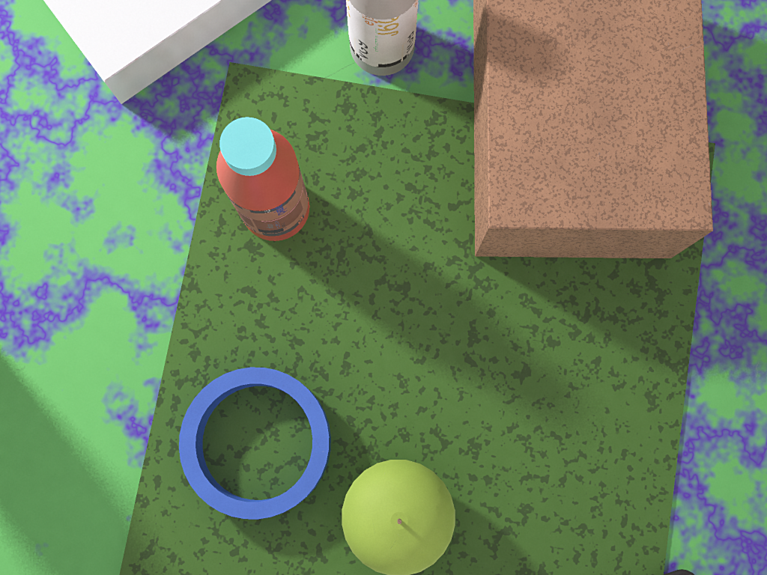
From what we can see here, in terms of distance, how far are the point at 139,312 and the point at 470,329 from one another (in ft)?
0.750

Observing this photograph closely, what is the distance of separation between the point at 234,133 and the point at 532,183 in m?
0.183

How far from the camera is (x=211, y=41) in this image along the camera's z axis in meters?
0.681

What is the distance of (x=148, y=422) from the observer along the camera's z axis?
25.01 inches

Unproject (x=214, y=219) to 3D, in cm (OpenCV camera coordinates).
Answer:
(-11.8, -4.8, 65.7)

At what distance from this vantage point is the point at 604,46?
58.8cm

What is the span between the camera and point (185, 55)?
67.3 centimetres

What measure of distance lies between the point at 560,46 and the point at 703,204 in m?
0.132

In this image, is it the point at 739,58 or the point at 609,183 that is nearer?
the point at 609,183

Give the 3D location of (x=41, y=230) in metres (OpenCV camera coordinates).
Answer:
(-0.240, -0.040, 0.658)

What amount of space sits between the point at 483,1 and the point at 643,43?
0.106 metres

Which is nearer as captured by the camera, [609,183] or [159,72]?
[609,183]

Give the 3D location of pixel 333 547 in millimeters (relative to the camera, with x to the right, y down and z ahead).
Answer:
(-33, 172, 619)

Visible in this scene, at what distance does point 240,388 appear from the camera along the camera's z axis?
0.629 metres

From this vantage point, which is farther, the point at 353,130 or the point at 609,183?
the point at 353,130

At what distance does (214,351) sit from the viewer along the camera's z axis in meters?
0.641

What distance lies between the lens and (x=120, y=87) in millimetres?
652

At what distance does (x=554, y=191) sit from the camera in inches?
22.53

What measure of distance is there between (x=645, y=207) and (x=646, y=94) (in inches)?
2.84

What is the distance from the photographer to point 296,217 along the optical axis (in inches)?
24.53

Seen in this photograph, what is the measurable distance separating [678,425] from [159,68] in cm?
43.8
